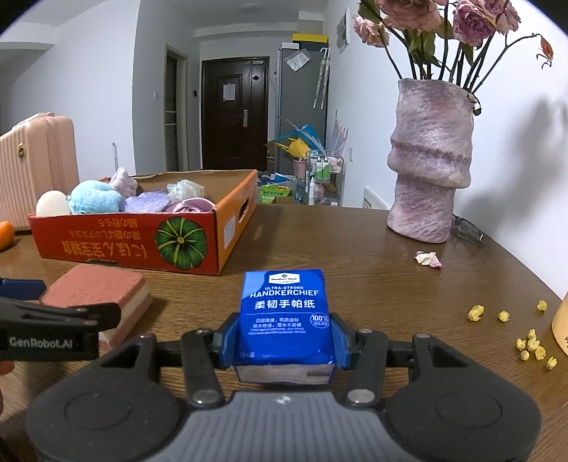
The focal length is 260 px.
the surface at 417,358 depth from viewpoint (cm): 7.2
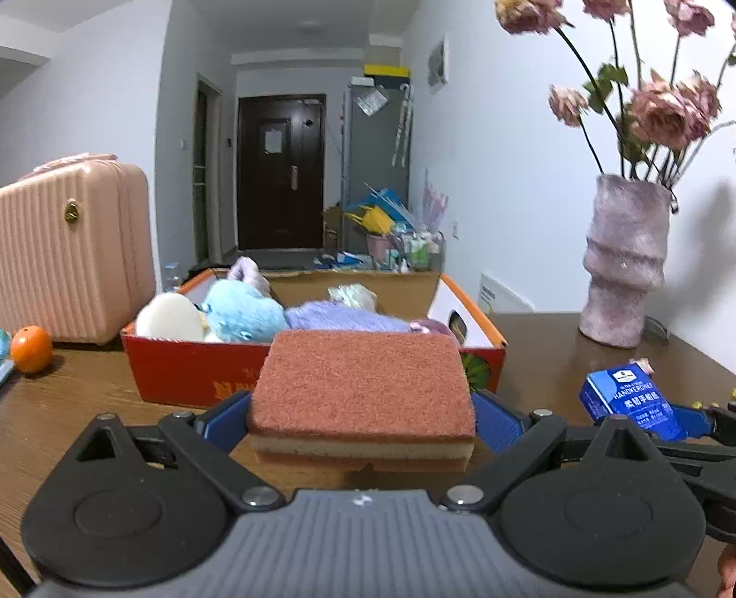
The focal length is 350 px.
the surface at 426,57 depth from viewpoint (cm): 205.1
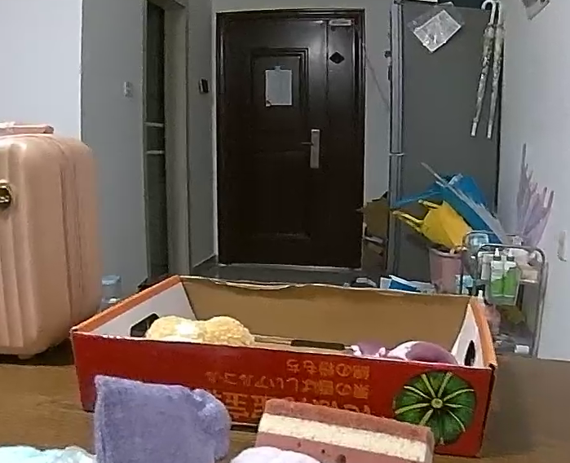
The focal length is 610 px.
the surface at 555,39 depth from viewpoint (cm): 187.8
